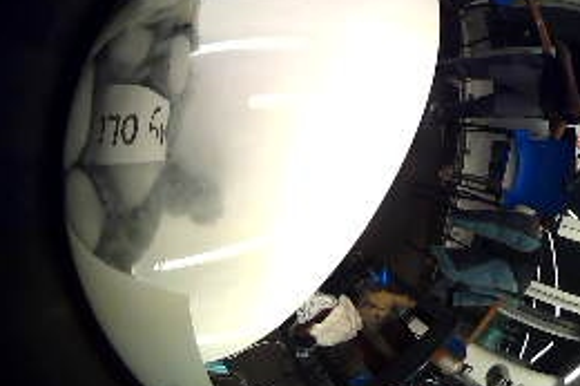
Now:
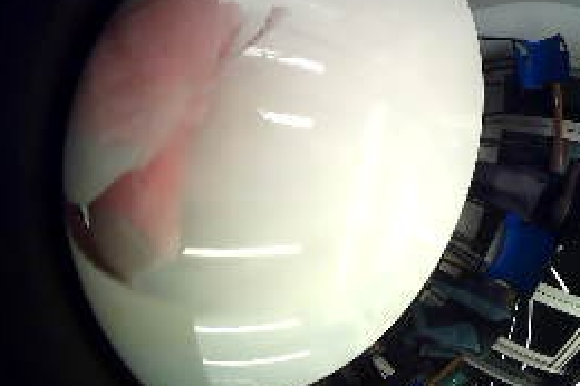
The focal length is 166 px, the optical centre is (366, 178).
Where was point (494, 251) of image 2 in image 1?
[510, 175]
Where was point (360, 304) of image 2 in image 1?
[295, 53]
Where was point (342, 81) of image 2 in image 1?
out of view
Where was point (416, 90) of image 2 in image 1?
out of view
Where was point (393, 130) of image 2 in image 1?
out of view
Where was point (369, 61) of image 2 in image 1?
out of view
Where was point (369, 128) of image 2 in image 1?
out of view
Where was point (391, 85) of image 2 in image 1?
out of view
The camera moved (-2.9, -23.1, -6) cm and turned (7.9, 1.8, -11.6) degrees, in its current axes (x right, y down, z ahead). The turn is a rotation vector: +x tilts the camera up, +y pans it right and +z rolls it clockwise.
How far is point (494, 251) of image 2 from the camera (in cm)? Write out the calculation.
In image 1: (510, 175)
Lens distortion: too large to triangulate
Depth ≈ 90.7 cm
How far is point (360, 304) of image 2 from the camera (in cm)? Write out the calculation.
In image 1: (295, 53)
Lens distortion: too large to triangulate
Depth ≈ 16.5 cm
